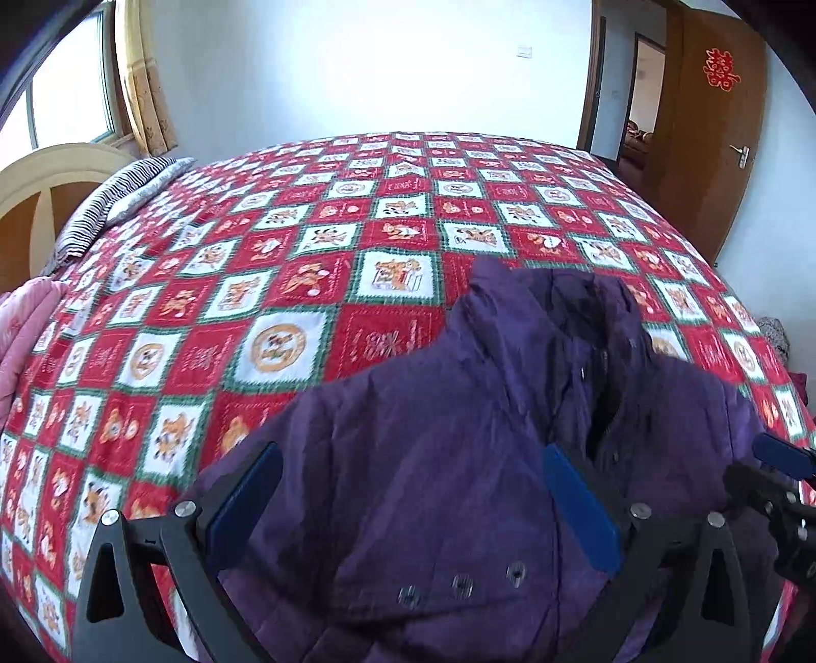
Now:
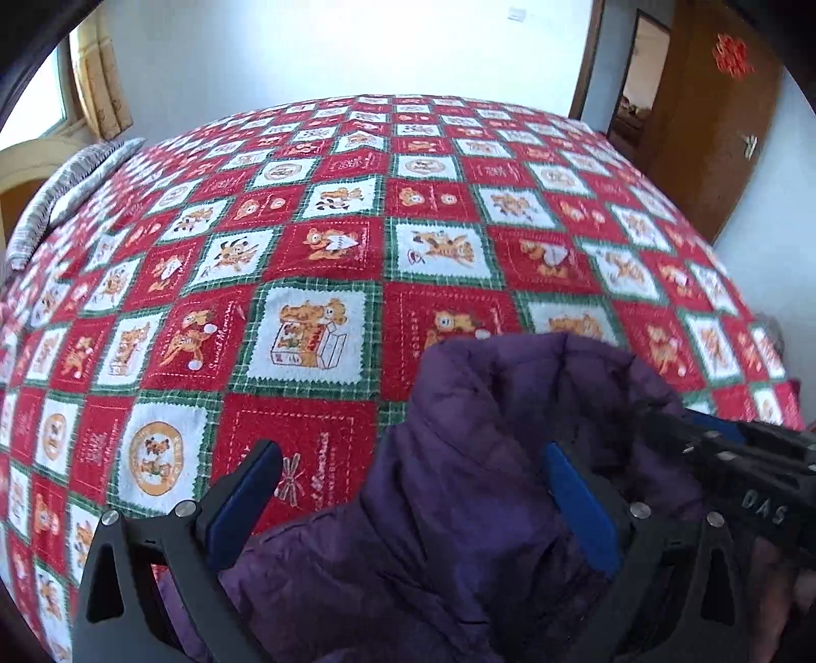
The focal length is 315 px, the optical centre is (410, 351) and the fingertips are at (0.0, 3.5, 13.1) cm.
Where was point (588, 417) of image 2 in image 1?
[572, 312]
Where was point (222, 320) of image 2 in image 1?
[332, 268]
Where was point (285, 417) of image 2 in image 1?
[386, 314]
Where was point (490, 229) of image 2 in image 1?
[507, 227]
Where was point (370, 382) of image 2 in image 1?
[439, 297]
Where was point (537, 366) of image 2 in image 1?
[537, 282]
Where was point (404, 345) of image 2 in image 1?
[458, 281]
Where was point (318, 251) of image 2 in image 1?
[394, 235]
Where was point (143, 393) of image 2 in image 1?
[266, 310]
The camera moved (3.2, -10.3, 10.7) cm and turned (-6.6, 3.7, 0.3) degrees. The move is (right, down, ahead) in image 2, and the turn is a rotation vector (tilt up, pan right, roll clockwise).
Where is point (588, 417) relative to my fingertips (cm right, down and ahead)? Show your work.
In image 1: (572, 312)
Lens distortion: too large to triangulate
Depth ≈ 15.0 cm
Right of the camera ≈ 9.7 cm
Down from the camera ≈ 3.6 cm
From the fingertips = (right, down, depth) − fingertips = (9.7, 3.6, 15.0) − (0.0, 3.5, 13.1) = (9.7, 0.1, 1.9) cm
Between the fingers? no
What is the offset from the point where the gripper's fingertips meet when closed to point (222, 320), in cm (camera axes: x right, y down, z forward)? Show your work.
In image 1: (332, 268)
Lens distortion: large, but it mostly cancels out here
Without the rotation = (332, 268) rotated by (6.6, -3.7, -0.3) degrees = (306, 226)
Disparity in y = 226 − 320 = -94 px
Pixels from centre = 226 − 351 = -125 px
Depth = (focal length × move down − pixels from centre × move ahead) / disparity = (315 × (-10.3) − (-125) × 10.7) / (-94) = (-3244.5 − (-1337.5)) / (-94) = -1907 / (-94) = 20.3 cm
Right of the camera ≈ -14.0 cm
Down from the camera ≈ -2.3 cm
From the fingertips = (right, down, depth) − fingertips = (-14.0, -2.3, 20.3) − (0.0, 3.5, 13.1) = (-14.0, -5.8, 7.2) cm
Between the fingers? no
